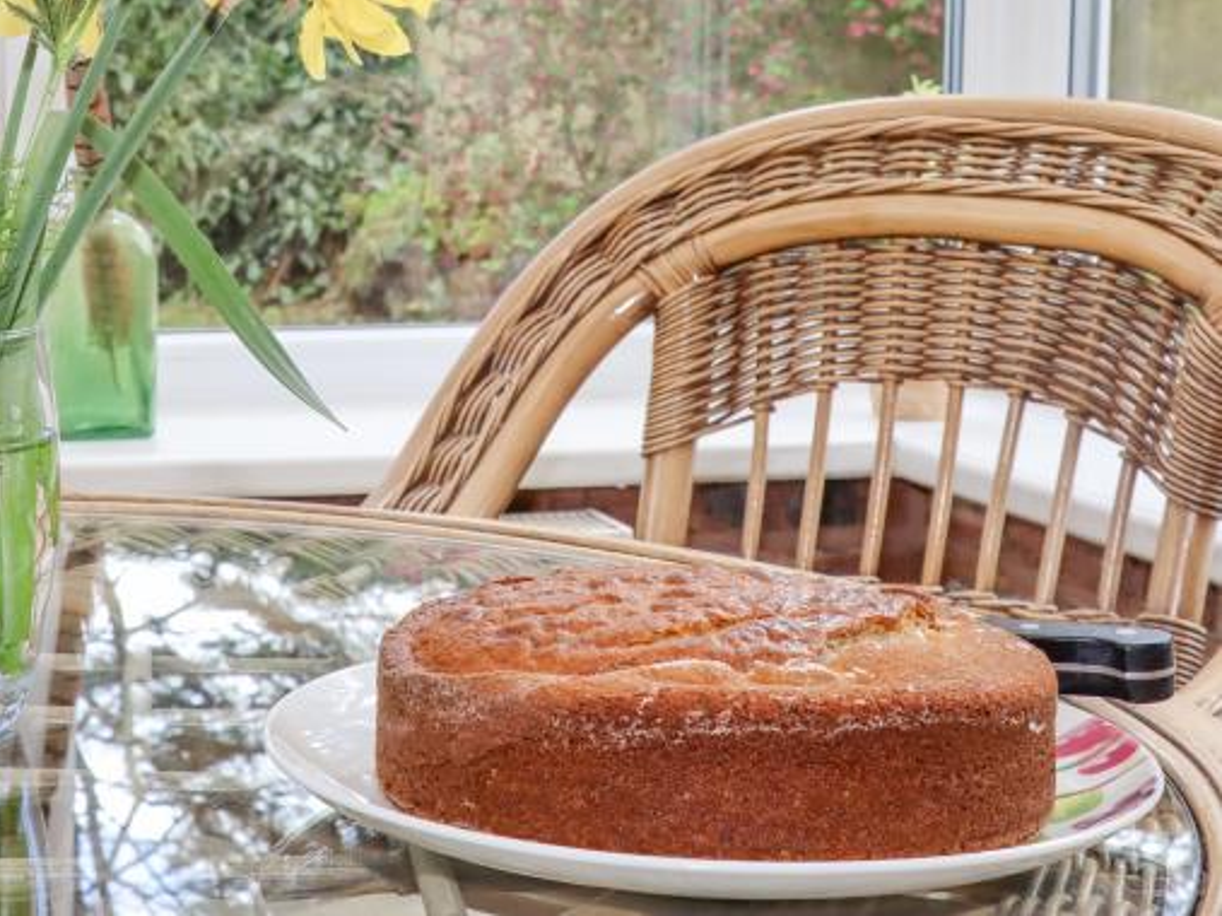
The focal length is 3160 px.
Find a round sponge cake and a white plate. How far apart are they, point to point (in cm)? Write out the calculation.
Round sponge cake: pixel (719, 714), depth ≈ 94.1 cm
White plate: pixel (348, 787), depth ≈ 98.9 cm
Gap across the image ≈ 11.5 cm
Depth gap = 98.9 − 94.1 = 4.8 cm
Total distance = √(gap across the image² + depth gap²) = √(11.5² + 4.8²) = 12.5 cm
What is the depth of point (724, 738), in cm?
93.8
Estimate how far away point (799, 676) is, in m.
0.96
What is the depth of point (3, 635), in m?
1.06
